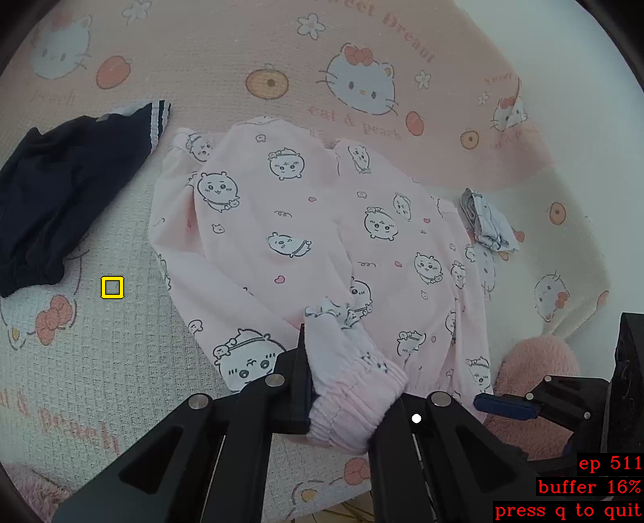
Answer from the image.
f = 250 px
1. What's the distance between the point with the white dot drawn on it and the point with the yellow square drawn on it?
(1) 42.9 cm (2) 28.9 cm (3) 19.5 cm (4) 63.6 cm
(3) 19.5 cm
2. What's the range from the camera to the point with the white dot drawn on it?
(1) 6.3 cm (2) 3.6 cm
(1) 6.3 cm
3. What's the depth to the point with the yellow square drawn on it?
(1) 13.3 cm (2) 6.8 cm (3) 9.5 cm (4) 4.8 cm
(1) 13.3 cm
